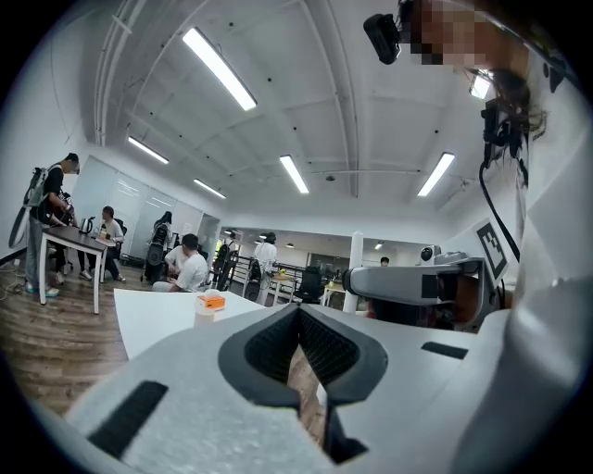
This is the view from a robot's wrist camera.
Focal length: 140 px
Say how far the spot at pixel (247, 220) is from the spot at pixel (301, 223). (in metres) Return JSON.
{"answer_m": 2.15}
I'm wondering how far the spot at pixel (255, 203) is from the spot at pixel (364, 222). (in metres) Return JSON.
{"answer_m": 3.87}
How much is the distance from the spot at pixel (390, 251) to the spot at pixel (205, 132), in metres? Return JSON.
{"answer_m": 7.17}
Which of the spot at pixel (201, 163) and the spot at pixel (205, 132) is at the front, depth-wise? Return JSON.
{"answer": "spot at pixel (205, 132)"}
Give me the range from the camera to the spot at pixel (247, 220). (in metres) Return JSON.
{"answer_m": 5.12}
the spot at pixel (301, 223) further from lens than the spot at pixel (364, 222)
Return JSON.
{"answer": true}
